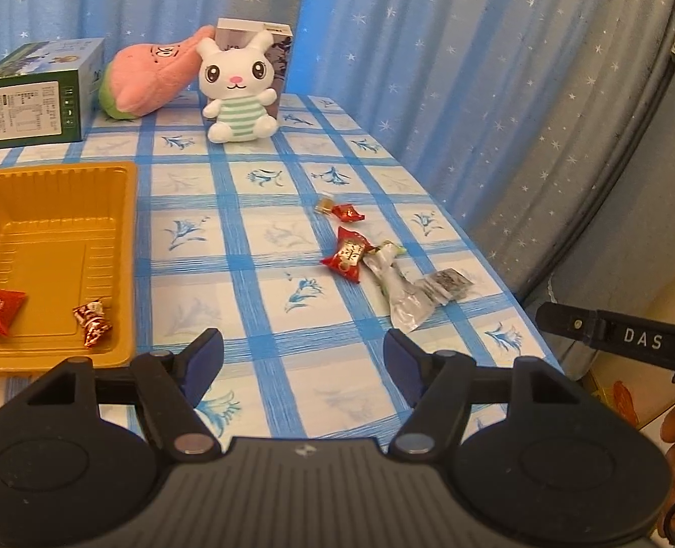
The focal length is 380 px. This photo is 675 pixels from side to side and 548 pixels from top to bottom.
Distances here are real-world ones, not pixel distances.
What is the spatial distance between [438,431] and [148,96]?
646 mm

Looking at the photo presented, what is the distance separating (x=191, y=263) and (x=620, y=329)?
39.1 cm

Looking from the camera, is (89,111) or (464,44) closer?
(89,111)

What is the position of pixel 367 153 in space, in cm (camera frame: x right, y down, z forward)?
(5.9, -22.5, 68.2)

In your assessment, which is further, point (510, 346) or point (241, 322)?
point (510, 346)

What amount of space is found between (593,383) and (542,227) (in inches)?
26.16

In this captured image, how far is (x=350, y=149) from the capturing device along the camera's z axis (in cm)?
67.4

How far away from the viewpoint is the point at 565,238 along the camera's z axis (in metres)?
1.220

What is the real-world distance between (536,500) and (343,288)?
0.388 meters

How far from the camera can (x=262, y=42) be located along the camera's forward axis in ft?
1.730

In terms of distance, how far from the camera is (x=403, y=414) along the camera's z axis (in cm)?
33.6

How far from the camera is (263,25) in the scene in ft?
1.826

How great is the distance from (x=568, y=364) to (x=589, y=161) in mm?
728

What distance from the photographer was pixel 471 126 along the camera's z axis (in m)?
0.991

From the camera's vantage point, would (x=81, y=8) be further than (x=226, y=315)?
Yes

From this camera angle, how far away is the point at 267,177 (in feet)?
1.773

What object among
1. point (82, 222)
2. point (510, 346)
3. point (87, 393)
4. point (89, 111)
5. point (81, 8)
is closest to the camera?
point (87, 393)

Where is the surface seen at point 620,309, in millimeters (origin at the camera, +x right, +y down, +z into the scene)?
(957, 141, 1005)

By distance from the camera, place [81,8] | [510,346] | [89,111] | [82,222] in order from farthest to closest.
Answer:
[81,8], [89,111], [510,346], [82,222]

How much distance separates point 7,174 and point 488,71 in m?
1.075

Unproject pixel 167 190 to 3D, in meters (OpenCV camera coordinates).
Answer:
(-0.226, -0.110, 0.459)

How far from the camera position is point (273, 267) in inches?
16.70

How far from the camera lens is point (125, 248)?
29.9 centimetres
